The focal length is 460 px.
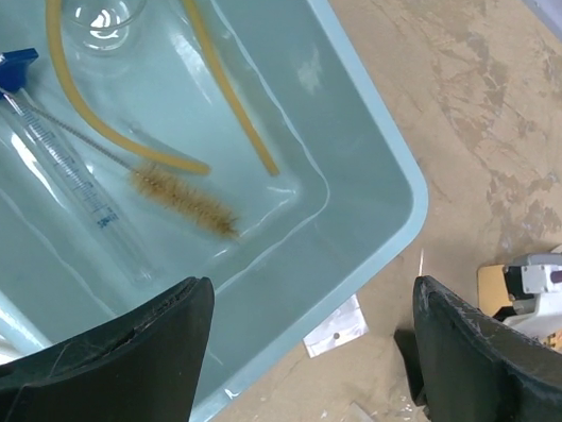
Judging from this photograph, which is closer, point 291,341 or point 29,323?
point 29,323

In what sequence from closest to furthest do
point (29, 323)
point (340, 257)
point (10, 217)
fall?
point (29, 323)
point (340, 257)
point (10, 217)

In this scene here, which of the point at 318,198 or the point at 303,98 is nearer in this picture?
the point at 303,98

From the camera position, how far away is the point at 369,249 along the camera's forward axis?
0.268 m

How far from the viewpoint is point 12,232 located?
0.307 meters

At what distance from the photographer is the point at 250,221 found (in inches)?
14.91

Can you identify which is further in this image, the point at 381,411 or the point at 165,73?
the point at 381,411

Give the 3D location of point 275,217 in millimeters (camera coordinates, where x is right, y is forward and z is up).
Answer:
(-3, 382, -5)

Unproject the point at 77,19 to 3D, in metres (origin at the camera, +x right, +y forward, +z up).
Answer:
(-0.140, 0.332, 0.132)

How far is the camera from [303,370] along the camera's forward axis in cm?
41.0

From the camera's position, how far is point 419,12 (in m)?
0.424

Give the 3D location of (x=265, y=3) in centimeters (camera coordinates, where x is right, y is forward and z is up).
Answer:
(-0.8, 26.3, 11.8)

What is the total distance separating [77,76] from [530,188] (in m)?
0.455

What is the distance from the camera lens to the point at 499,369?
0.071m

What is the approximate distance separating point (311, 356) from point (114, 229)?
200 mm

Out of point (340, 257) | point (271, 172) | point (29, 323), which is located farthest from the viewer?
point (271, 172)

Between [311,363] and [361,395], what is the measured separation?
6.7 cm

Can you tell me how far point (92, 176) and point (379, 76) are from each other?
25.7 centimetres

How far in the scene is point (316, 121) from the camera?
296 millimetres

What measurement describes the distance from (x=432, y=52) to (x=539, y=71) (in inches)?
5.84

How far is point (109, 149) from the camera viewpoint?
343 mm

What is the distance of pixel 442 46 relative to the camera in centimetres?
43.5

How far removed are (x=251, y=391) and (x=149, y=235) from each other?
0.160 metres
